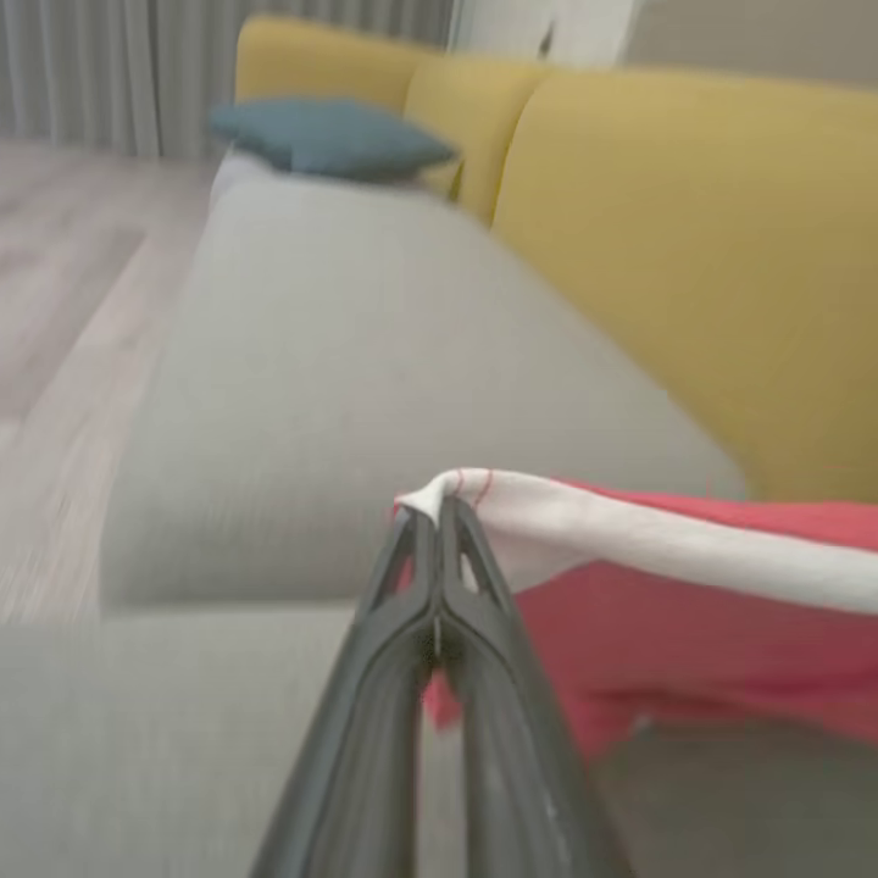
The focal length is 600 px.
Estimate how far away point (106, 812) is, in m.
0.20
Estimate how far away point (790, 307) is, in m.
0.57
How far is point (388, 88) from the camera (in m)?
2.26
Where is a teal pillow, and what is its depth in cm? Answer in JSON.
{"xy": [321, 135], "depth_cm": 132.0}
